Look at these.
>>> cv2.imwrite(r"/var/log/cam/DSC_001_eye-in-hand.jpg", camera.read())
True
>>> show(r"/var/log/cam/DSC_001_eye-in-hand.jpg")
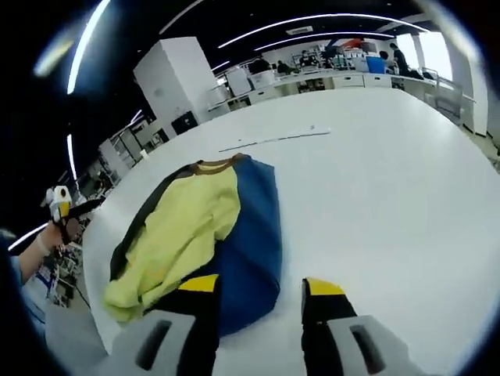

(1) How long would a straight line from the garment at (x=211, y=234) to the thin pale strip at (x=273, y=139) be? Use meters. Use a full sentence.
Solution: A string stretched from the garment at (x=211, y=234) to the thin pale strip at (x=273, y=139) would measure 0.264 meters.
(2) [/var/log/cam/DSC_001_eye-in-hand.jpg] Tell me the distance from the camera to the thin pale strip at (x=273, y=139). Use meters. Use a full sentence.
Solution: The thin pale strip at (x=273, y=139) lies at roughly 0.356 meters from the camera.
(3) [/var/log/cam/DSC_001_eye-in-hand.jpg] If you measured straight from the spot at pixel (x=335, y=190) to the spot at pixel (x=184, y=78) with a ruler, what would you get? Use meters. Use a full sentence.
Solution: Between the spot at pixel (x=335, y=190) and the spot at pixel (x=184, y=78), the distance is 2.926 meters.
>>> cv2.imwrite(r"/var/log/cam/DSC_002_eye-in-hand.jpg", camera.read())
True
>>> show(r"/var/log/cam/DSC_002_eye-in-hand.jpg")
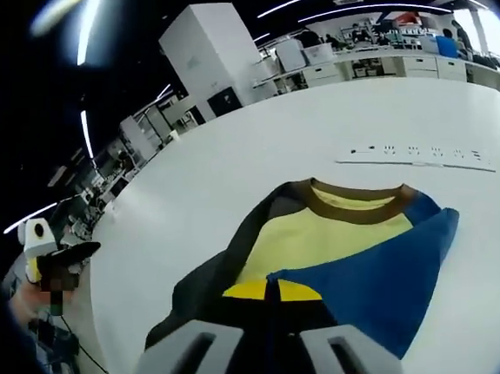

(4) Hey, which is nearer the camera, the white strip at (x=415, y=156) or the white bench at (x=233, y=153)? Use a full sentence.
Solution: The nearer to the camera, of the white strip at (x=415, y=156) and the white bench at (x=233, y=153), is the white strip.
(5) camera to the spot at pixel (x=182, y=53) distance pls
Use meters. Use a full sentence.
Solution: The camera sees the spot at pixel (x=182, y=53) at a depth of 2.153 meters.
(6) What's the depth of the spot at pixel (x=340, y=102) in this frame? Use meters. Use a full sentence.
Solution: Relative to the camera, the spot at pixel (x=340, y=102) sits at a depth of 0.450 meters.
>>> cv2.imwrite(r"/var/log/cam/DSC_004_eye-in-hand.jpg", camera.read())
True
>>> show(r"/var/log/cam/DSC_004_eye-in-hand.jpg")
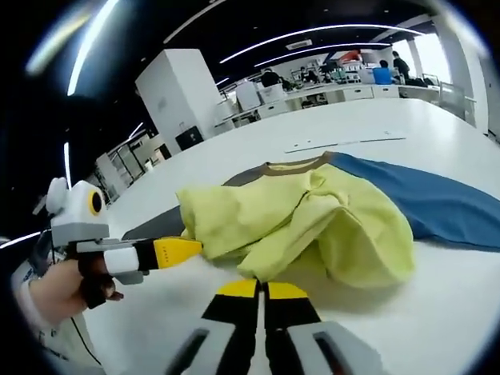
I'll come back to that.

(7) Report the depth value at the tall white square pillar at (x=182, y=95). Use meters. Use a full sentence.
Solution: The estimated depth of the tall white square pillar at (x=182, y=95) from the camera is 2.208 meters.
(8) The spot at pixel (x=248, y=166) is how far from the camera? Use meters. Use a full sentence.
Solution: Relative to the camera, the spot at pixel (x=248, y=166) sits at a depth of 0.389 meters.
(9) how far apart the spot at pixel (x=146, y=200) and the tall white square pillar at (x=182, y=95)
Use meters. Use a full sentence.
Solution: Going straight from the spot at pixel (x=146, y=200) to the tall white square pillar at (x=182, y=95) covers 2.329 meters.
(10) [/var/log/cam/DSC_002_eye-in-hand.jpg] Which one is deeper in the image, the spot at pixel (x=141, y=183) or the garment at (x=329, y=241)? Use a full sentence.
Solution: As for the garment at (x=329, y=241) and the spot at pixel (x=141, y=183), the farther away is the spot at pixel (x=141, y=183).
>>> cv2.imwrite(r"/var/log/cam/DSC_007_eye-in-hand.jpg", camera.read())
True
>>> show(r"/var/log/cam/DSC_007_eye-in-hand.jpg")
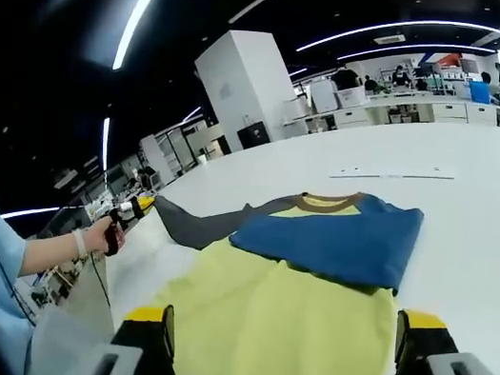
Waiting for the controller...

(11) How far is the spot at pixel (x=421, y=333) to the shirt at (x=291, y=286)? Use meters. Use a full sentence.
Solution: The distance from the spot at pixel (x=421, y=333) to the shirt at (x=291, y=286) is 0.168 meters.
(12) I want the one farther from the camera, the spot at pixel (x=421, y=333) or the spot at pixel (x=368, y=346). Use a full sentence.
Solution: Seen from the camera, of the spot at pixel (x=421, y=333) and the spot at pixel (x=368, y=346) the further one is the spot at pixel (x=368, y=346).
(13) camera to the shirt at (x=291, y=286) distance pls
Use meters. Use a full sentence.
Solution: The range from the camera to the shirt at (x=291, y=286) is 0.203 meters.
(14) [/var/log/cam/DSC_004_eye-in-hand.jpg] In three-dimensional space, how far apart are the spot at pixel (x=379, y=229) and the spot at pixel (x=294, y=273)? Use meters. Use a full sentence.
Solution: The straight-line distance between the spot at pixel (x=379, y=229) and the spot at pixel (x=294, y=273) is 0.089 meters.
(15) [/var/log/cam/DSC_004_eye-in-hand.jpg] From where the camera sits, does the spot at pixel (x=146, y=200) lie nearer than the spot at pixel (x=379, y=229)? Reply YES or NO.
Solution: NO
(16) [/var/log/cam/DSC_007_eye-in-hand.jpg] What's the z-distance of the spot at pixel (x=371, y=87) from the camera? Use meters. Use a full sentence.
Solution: Measured from the camera, the spot at pixel (x=371, y=87) is 4.182 meters away.
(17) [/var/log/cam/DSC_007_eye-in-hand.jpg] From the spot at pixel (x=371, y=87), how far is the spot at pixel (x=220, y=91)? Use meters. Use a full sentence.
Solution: The spot at pixel (x=371, y=87) and the spot at pixel (x=220, y=91) sit about 3.968 meters from each other.
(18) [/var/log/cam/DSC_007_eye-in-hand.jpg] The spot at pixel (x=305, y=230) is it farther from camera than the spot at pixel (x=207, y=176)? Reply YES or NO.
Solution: NO
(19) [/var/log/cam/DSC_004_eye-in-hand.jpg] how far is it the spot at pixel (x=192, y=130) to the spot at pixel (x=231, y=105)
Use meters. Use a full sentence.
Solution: Measured in 3D, the distance from the spot at pixel (x=192, y=130) to the spot at pixel (x=231, y=105) is 0.680 meters.
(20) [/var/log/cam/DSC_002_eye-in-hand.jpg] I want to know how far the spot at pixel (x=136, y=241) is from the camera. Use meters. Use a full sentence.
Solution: The estimated depth of the spot at pixel (x=136, y=241) from the camera is 0.410 meters.
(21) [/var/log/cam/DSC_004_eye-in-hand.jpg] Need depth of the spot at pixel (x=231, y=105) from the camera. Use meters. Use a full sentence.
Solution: The estimated depth of the spot at pixel (x=231, y=105) from the camera is 2.308 meters.
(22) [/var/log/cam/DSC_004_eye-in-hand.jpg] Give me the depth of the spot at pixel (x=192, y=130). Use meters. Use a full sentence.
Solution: By my estimate, the spot at pixel (x=192, y=130) is 2.369 meters from the camera.
